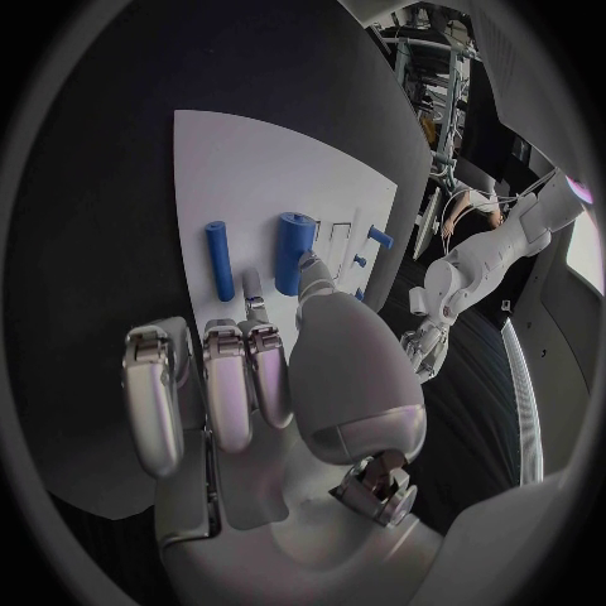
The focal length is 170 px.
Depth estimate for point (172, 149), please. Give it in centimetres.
Around 6.9 cm.
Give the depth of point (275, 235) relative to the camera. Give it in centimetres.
Roughly 15.4 cm.
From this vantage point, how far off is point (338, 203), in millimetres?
It's roughly 197 mm from the lens.
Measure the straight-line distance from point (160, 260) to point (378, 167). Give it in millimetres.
Just about 306 mm.
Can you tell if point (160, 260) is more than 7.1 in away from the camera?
No.
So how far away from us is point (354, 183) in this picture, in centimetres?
Somewhere near 20.0 cm.
